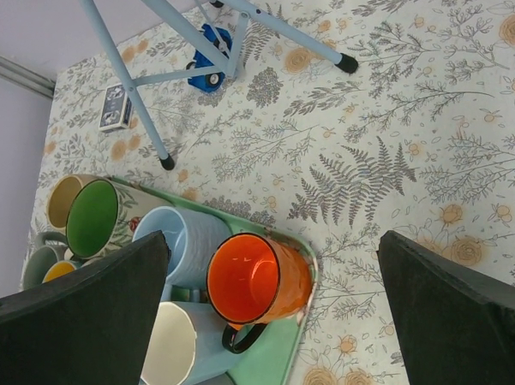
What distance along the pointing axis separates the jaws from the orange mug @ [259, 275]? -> 12.8 cm
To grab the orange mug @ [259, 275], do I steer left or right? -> left
